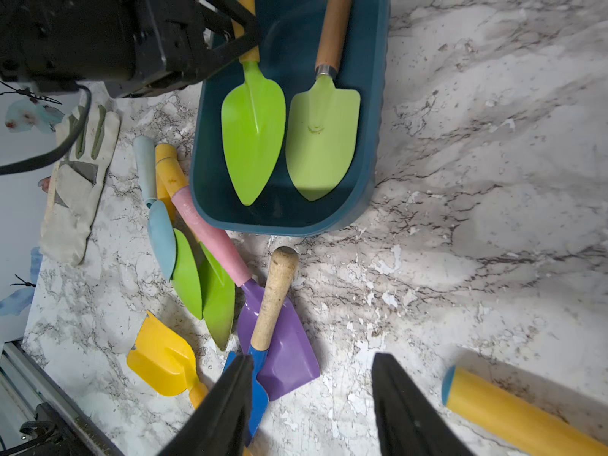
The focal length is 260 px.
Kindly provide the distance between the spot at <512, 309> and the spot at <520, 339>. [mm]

17

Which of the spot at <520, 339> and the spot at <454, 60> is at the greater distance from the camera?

spot at <454, 60>

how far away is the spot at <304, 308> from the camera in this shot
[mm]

236

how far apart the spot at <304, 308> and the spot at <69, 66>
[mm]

212

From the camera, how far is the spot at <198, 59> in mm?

148

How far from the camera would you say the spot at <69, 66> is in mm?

117

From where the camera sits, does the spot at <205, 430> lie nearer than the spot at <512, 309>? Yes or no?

yes

